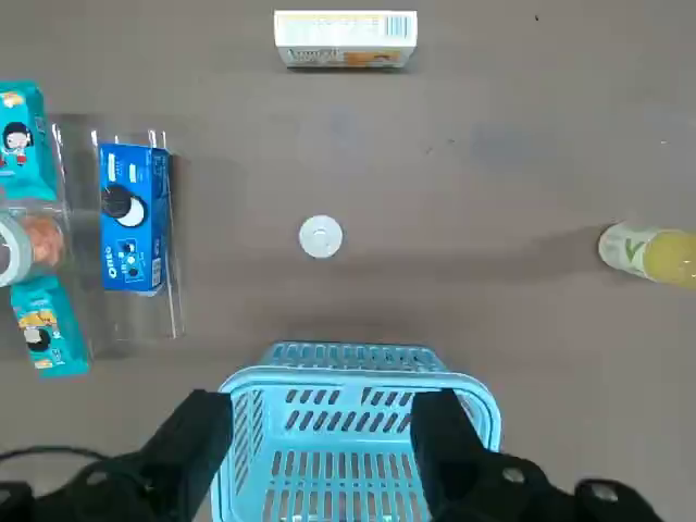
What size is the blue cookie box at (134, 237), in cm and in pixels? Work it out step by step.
True span ≈ 17.4 cm
Opposite edges: (134, 145), (134, 290)
Span in pixels = 290 - 145 = 145 px
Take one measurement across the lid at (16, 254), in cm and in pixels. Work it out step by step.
True span ≈ 6.2 cm
Opposite edges: (16, 221), (16, 282)
Span in pixels = 282 - 221 = 61 px
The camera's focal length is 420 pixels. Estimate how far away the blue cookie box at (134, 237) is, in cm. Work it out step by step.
Depth = focal length * true span / span in pixels = 420 * 17.4 / 145 = 50.4 cm
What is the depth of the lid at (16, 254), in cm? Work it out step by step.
Depth = focal length * true span / span in pixels = 420 * 6.2 / 61 = 42.7 cm
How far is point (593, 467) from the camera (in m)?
0.68
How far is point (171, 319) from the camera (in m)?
0.61
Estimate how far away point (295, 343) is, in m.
0.61
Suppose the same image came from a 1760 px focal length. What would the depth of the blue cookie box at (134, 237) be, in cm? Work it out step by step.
Depth = focal length * true span / span in pixels = 1760 * 17.4 / 145 = 211.2 cm
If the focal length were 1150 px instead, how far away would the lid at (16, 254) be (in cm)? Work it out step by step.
Depth = focal length * true span / span in pixels = 1150 * 6.2 / 61 = 116.9 cm
